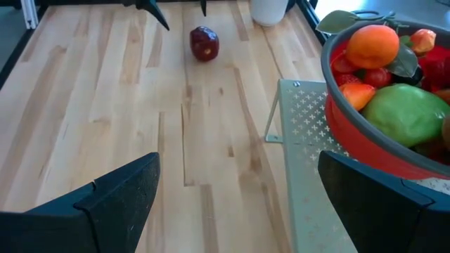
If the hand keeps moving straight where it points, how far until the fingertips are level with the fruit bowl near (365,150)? Looks like 3.8 in.
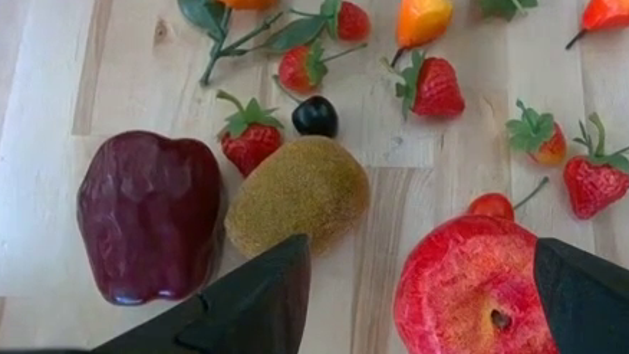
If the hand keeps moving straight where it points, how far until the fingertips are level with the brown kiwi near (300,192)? Looks like 3.9 in.
